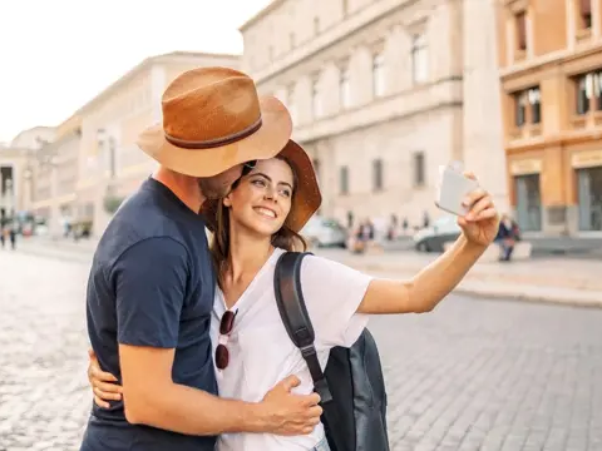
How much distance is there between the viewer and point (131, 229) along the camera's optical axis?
1719 mm

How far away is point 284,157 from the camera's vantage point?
7.32 ft

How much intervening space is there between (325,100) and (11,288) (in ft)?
94.2

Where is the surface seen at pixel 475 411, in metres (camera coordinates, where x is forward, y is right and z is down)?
(5.70, 1.23, 1.31)

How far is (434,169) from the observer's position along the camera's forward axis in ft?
113

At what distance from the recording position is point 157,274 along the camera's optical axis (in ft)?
5.53

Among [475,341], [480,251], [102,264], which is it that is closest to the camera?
[102,264]

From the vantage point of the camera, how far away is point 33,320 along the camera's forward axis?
12125 mm

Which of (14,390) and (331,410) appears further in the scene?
(14,390)

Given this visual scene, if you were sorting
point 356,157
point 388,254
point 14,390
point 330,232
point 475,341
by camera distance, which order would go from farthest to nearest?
1. point 356,157
2. point 330,232
3. point 388,254
4. point 475,341
5. point 14,390

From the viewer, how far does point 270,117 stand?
2035 mm

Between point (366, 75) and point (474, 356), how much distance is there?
110ft

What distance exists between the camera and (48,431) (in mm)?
5386

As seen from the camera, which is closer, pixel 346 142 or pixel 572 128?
pixel 572 128

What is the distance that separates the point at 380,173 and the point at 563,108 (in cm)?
1043

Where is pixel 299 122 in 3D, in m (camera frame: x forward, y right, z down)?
(47.76, -0.11, -6.08)

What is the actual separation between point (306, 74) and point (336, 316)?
46078mm

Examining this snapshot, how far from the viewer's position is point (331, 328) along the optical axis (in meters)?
2.03

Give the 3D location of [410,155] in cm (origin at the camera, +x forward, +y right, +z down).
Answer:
(3640, 492, -312)

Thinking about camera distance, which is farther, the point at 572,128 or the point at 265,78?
the point at 265,78

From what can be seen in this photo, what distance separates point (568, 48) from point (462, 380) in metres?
26.5

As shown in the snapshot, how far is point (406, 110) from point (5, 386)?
31.1 metres

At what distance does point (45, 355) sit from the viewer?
872 cm
